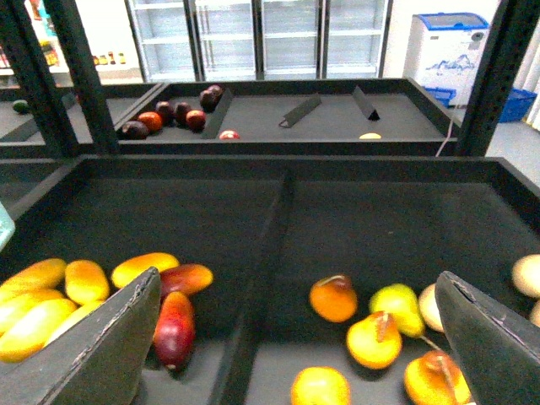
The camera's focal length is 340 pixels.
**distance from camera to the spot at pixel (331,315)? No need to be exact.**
About 22 inches.

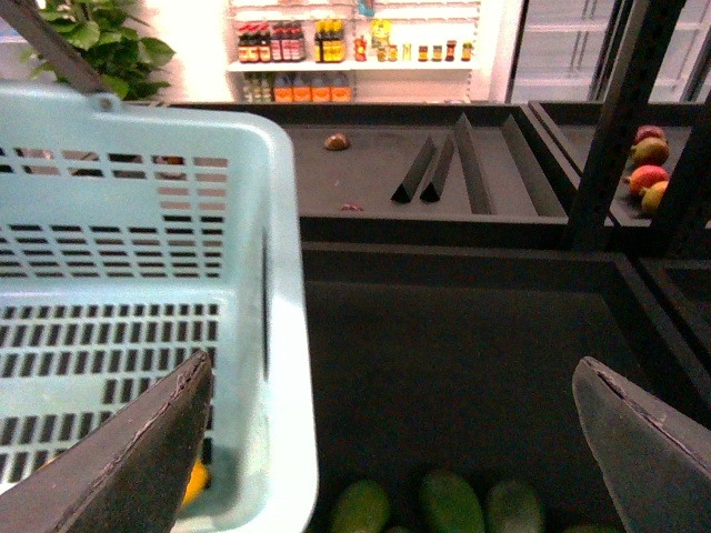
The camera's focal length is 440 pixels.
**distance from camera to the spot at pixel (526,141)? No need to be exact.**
About 46 inches.

